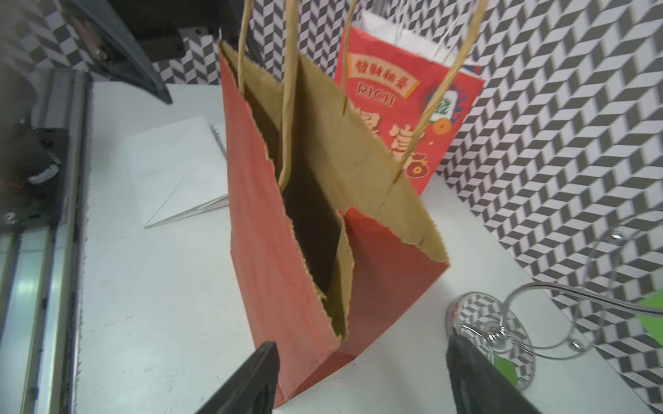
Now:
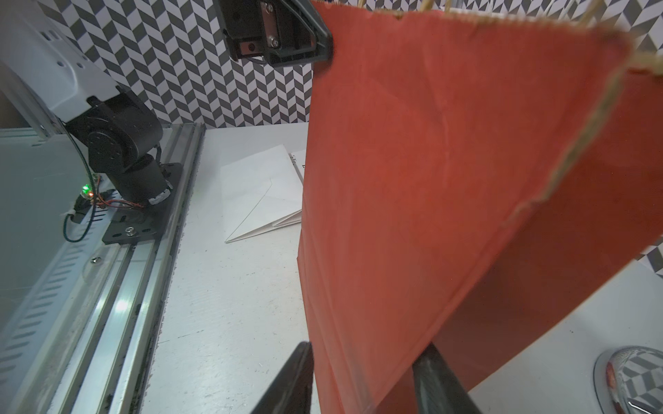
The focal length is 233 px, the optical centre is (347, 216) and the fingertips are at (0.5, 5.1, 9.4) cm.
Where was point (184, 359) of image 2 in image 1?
[115, 344]
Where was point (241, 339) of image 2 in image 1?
[175, 319]
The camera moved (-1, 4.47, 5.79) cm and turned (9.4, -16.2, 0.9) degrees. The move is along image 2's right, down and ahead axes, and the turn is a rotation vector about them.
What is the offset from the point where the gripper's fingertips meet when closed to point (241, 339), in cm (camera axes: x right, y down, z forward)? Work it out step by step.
Match in image 1: (175, 319)
Lens distortion: small
With the camera's turn undone = (175, 319) rotated by (-9.4, 16.2, -0.9) degrees = (253, 351)
Shift in x = 253 - 241 = 12 px
Pixels from centre = 253 - 347 = -94 px
Depth = (focal length × move right - pixels from centre × move ahead) / shift = (233 × (-1) - (-94) × 5.79) / 12 = (-233 - (-544.26)) / 12 = 311.26 / 12 = 25.9 cm
Right of the camera ≈ -12.0 cm
Down from the camera ≈ 12.9 cm
Offset = (right, down, depth) - fingertips = (-12.0, 12.9, 25.9) - (0.5, 5.1, 9.4) = (-12.5, 7.8, 16.5) cm
If I closed now, would that point be between the fingertips? no
